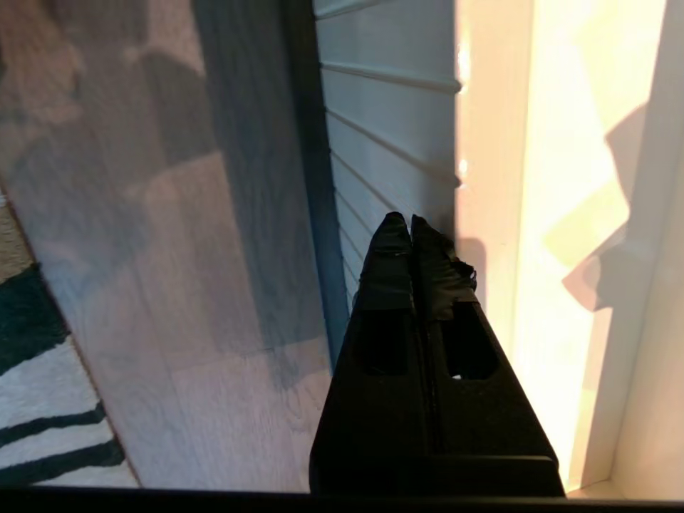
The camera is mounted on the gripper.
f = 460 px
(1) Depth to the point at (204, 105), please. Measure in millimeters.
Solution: approximately 464 millimetres
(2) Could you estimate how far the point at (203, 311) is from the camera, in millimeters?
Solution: approximately 552 millimetres
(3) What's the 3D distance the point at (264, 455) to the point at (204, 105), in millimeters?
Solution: approximately 480 millimetres
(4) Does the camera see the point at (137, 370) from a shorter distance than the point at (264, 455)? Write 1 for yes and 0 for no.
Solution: 1
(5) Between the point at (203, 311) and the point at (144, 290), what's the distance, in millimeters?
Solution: approximately 68 millimetres
